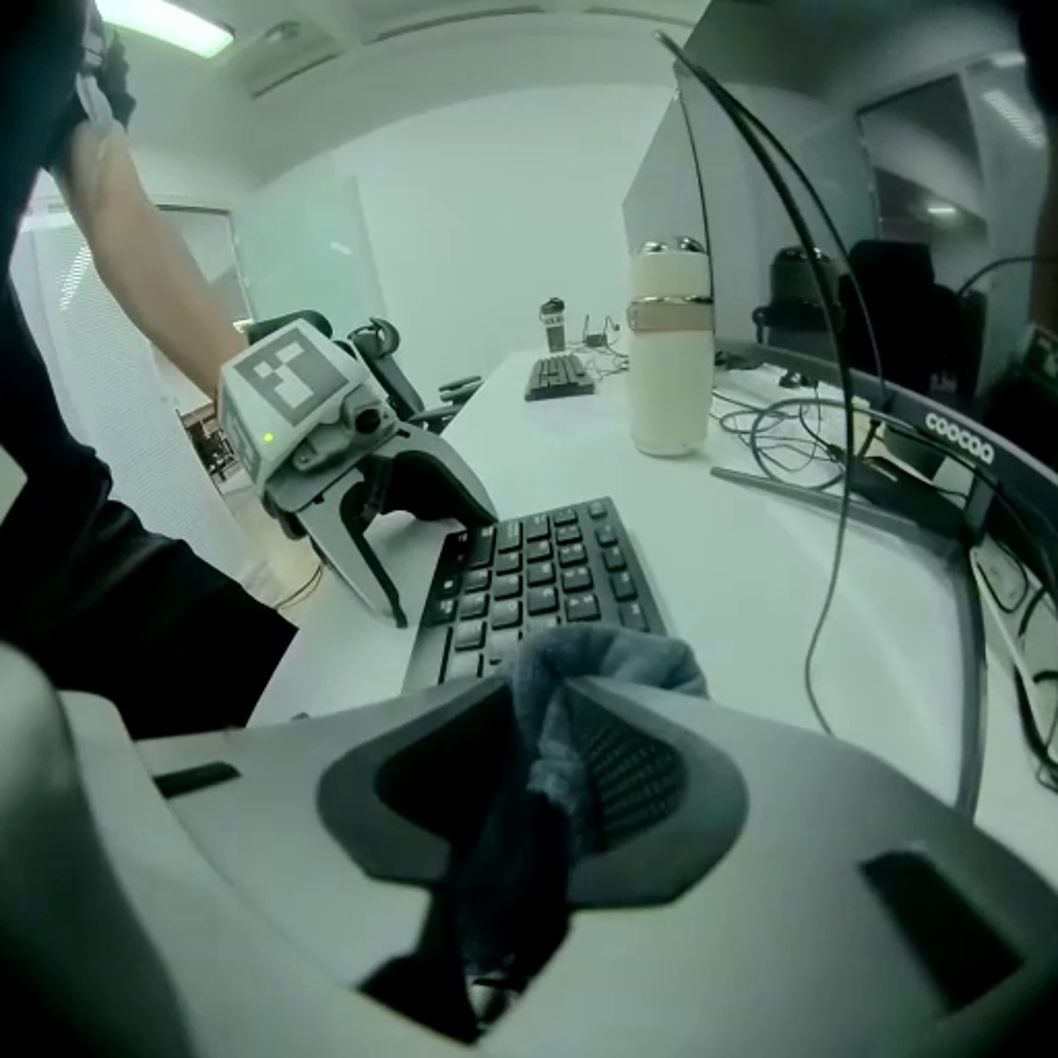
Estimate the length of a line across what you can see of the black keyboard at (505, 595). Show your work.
Actual size ≈ 12.6 cm
Edge pixels: (424, 614), (640, 564)
Size in pixels = √((640 − 424)² + (614 − 564)²) = 222 px
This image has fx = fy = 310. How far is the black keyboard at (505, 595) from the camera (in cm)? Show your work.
Depth = focal length × actual size ÷ size in pixels = 310 × 12.6 ÷ 222 = 17.6 cm
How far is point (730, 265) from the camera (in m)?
0.26
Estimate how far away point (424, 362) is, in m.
2.12
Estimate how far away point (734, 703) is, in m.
0.12
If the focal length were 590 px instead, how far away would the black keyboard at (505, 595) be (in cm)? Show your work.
Depth = focal length × actual size ÷ size in pixels = 590 × 12.6 ÷ 222 = 33.5 cm
